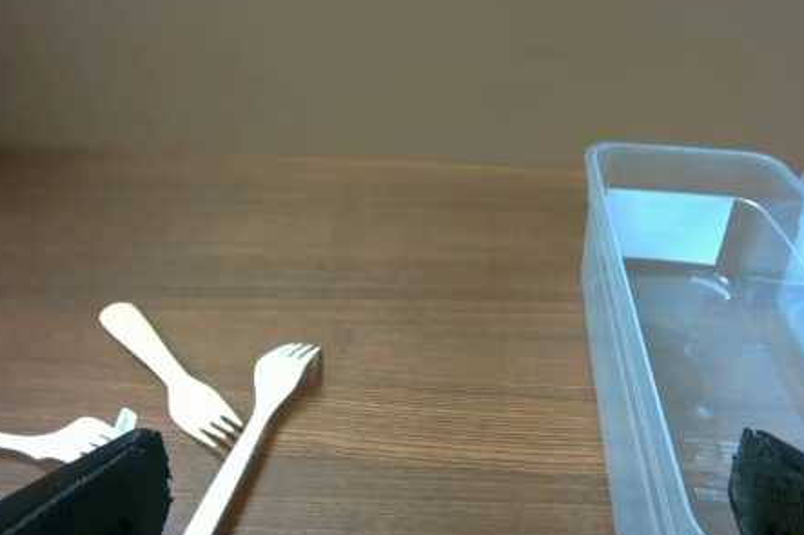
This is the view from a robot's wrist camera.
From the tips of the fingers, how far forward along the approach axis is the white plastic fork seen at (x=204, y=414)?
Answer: Approx. 17.1 cm
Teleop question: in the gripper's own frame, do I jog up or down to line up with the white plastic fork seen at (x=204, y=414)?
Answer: Down
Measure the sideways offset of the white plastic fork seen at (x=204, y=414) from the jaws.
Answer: Left: 13.3 cm
